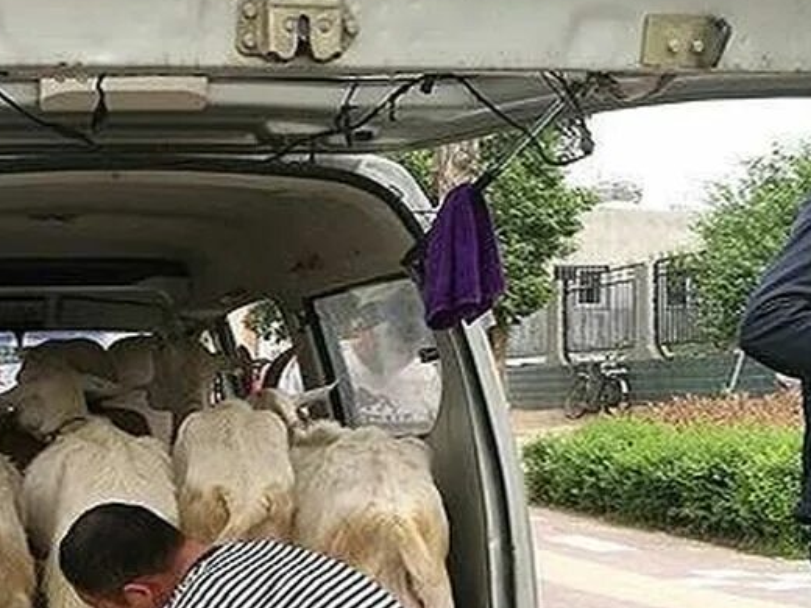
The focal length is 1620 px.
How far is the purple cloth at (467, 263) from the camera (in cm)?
374.6
